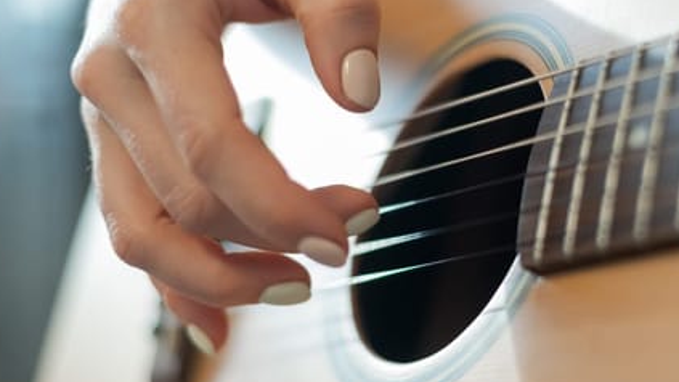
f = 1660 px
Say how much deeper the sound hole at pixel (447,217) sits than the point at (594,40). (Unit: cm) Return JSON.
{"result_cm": 8.7}
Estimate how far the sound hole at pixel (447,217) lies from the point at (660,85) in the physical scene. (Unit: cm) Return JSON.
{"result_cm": 14.0}
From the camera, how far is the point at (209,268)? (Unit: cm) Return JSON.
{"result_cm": 45.8}
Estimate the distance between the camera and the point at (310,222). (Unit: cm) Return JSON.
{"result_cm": 42.0}
